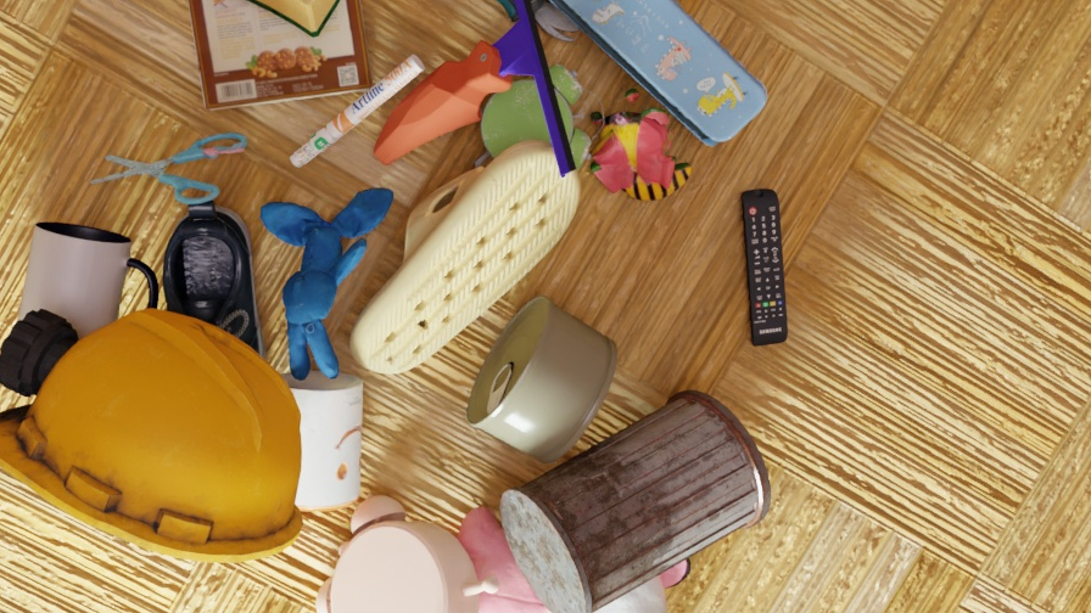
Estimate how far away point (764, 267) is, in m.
1.02
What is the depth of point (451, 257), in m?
0.93
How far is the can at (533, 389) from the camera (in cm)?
96.5
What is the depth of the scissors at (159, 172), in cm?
93.5
